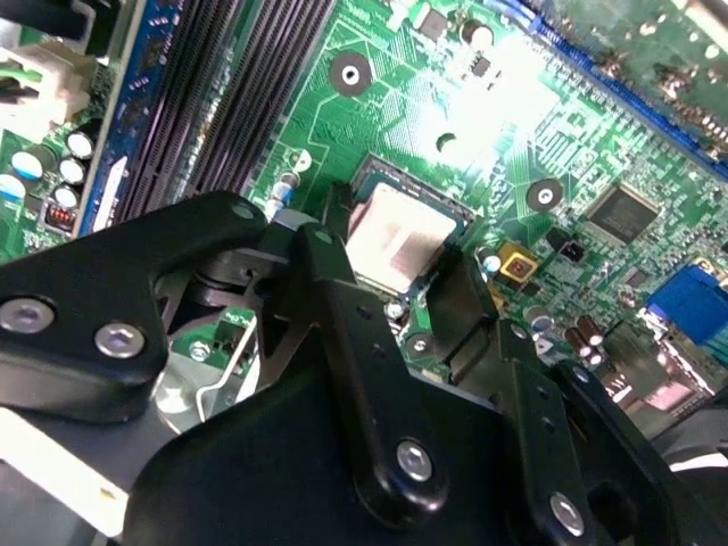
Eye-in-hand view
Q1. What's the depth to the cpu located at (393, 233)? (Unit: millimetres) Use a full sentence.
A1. Looking through the camera, the cpu located at (393, 233) is about 148 mm away.

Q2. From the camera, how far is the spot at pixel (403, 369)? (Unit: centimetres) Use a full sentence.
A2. From the lens, the spot at pixel (403, 369) is about 8.0 cm away.

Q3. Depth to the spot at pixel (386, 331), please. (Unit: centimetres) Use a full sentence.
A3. Relative to the camera, the spot at pixel (386, 331) sits at a depth of 8.7 cm.

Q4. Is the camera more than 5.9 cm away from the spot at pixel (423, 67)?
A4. Yes.

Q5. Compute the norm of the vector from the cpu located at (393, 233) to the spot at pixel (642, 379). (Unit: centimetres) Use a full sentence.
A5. From the cpu located at (393, 233) to the spot at pixel (642, 379) it is 10.8 cm.

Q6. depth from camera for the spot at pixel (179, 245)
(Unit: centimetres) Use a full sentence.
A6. The spot at pixel (179, 245) appears at a camera distance of 8.8 cm.

